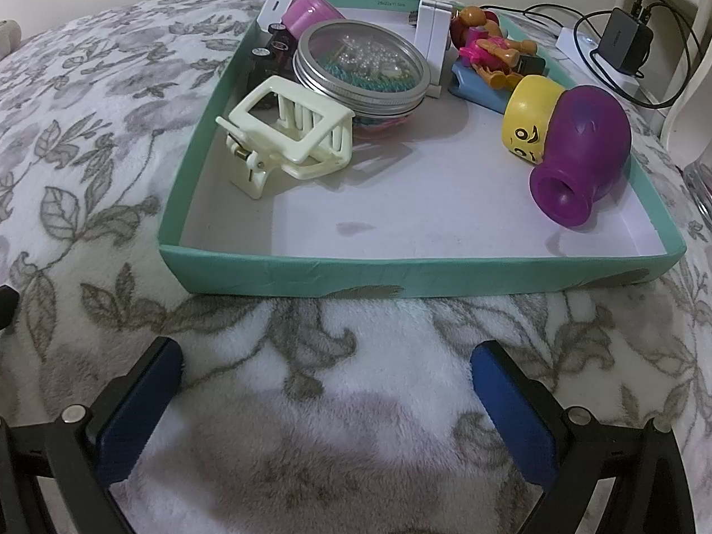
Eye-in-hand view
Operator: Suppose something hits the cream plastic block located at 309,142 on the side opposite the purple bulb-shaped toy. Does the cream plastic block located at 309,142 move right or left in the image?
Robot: right
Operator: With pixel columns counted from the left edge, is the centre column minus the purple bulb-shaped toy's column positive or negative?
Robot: negative
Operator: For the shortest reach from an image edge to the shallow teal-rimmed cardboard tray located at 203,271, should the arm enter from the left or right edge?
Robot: left
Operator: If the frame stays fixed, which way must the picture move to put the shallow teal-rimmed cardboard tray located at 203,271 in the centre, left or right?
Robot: right
